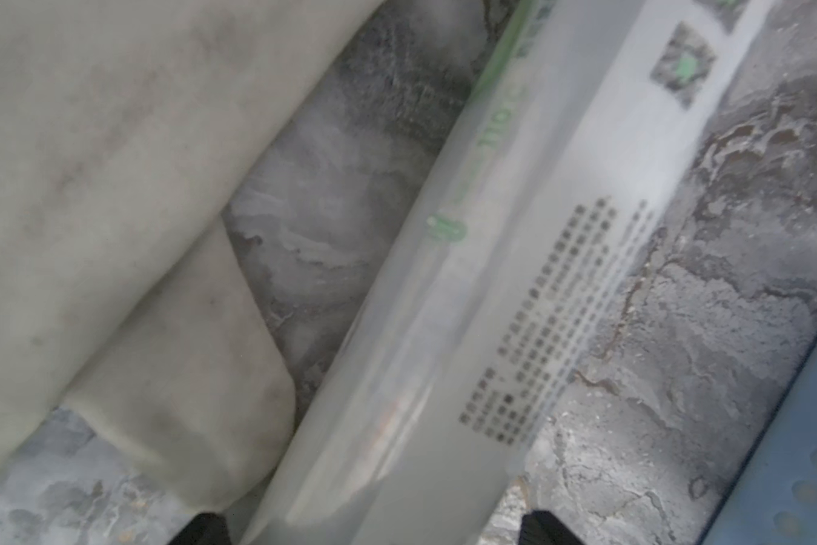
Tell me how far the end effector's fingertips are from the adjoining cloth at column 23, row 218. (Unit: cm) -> 9.5 cm.
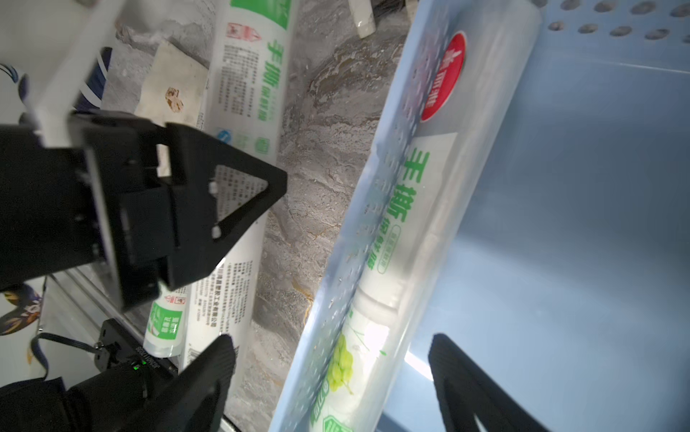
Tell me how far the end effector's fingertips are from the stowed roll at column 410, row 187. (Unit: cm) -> 9.8 cm.
